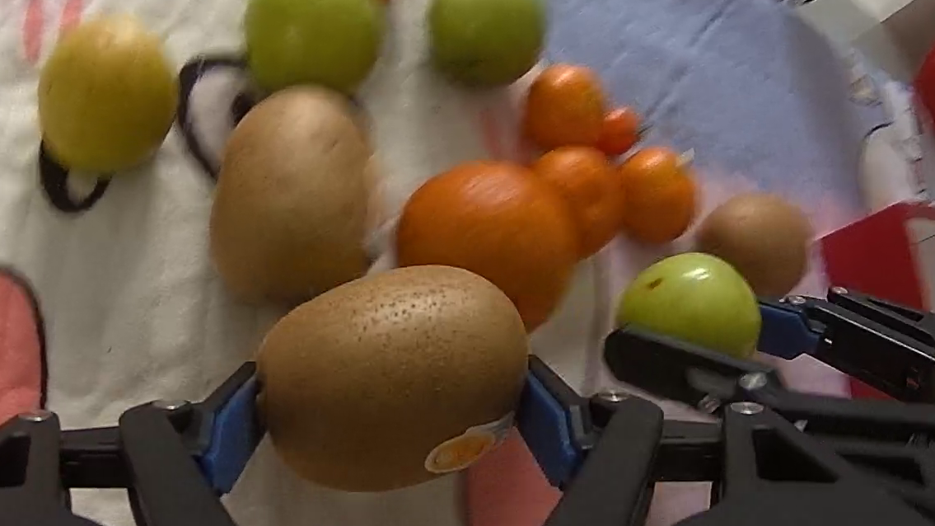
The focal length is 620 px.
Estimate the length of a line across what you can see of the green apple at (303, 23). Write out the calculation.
Real span ≈ 4.6 cm
Edges: (244, 21), (384, 27)
Span in the image = sqrt((384 - 244)^2 + (27 - 21)^2) = 140 px
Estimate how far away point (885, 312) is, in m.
0.16
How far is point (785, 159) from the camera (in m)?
0.32
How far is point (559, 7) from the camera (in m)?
0.28
